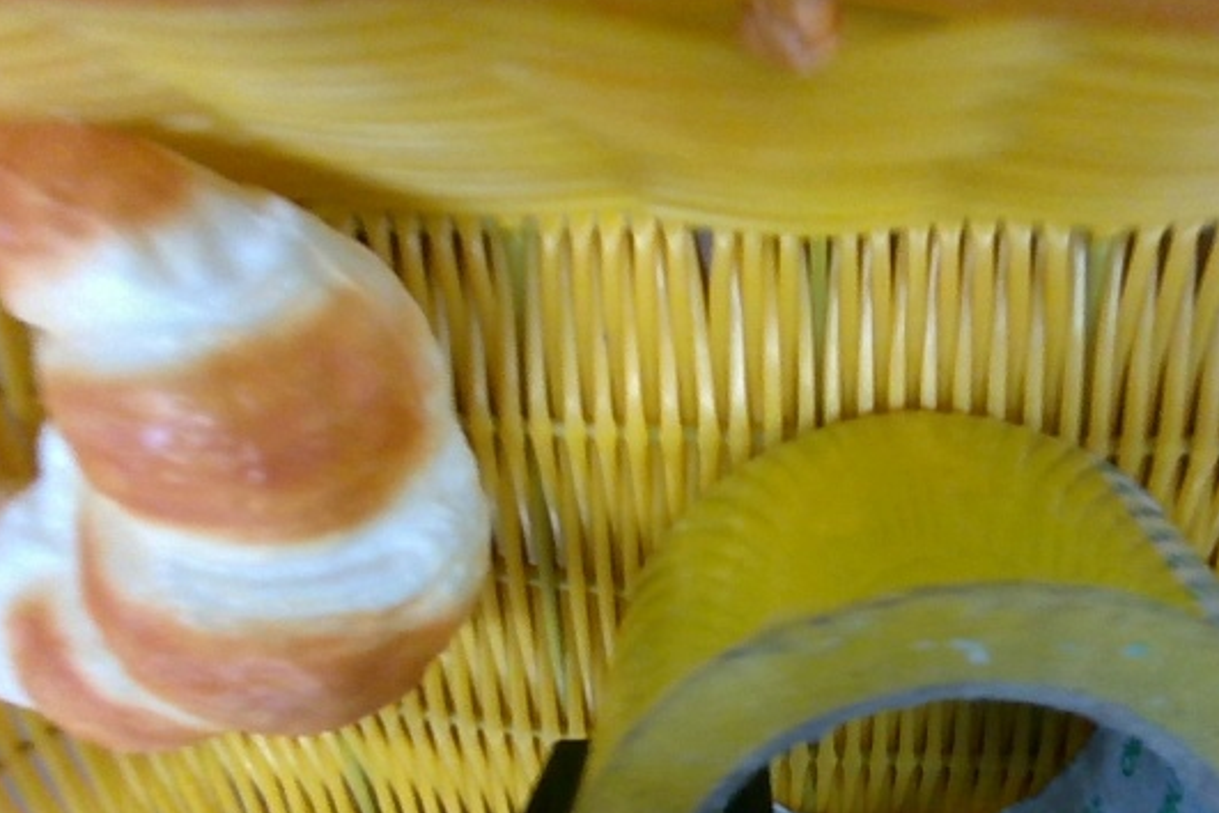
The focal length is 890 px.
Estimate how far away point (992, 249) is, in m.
0.130
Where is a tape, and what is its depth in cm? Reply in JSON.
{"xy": [903, 561], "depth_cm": 10.2}
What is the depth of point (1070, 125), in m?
0.092
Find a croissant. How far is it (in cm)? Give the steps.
Position in the image: (244, 540)
Endpoints: (230, 184), (230, 729)
Apparent size = 729 − 184 = 545 px
Actual size ≈ 7.1 cm
Distance = focal length × actual size ÷ apparent size = 890 × 7.1 ÷ 545 = 11.6 cm
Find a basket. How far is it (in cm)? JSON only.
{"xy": [1153, 251], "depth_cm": 12.7}
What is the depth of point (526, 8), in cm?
7.5
